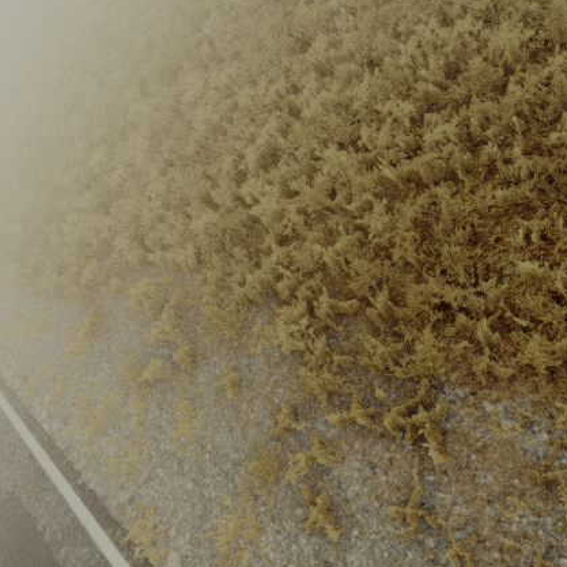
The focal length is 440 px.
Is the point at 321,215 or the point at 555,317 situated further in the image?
the point at 321,215

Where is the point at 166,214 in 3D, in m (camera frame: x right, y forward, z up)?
(-2.14, 7.64, 1.27)

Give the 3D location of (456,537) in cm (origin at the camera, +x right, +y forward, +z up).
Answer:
(140, 394, -209)

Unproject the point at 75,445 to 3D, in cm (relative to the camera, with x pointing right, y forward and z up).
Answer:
(-341, 695, -262)

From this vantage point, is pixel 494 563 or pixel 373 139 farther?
pixel 373 139

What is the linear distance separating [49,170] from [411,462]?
11.7m

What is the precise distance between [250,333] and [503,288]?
301cm

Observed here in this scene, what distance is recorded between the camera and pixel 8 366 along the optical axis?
917 cm

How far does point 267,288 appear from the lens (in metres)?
6.14

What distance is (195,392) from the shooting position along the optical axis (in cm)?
585

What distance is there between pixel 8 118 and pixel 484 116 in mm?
18947

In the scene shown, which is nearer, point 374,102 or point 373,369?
point 373,369

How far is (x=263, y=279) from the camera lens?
6.02 m

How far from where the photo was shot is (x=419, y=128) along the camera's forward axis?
5.82 metres

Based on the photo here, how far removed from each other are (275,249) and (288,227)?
365 mm

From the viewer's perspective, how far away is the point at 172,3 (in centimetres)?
1126

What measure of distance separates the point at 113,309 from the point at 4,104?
56.3 feet

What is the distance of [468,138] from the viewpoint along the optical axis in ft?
17.8

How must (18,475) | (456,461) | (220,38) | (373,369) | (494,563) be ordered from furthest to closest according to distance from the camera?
(220,38), (18,475), (373,369), (456,461), (494,563)

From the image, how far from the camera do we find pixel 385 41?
652 centimetres

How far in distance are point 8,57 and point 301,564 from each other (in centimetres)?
2816

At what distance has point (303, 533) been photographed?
4589 millimetres

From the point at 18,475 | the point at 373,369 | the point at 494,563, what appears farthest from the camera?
the point at 18,475
